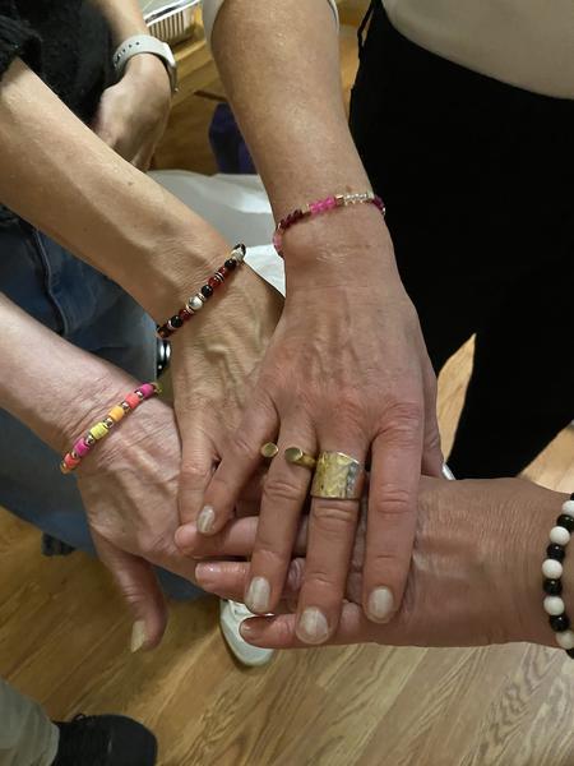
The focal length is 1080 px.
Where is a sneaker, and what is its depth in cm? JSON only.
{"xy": [105, 742], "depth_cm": 109.7}
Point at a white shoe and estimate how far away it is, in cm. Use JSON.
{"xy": [235, 637], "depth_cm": 119.0}
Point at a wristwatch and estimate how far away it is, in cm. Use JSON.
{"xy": [146, 49], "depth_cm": 89.5}
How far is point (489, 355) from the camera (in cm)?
104.9
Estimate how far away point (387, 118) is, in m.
0.899
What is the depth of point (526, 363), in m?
1.008
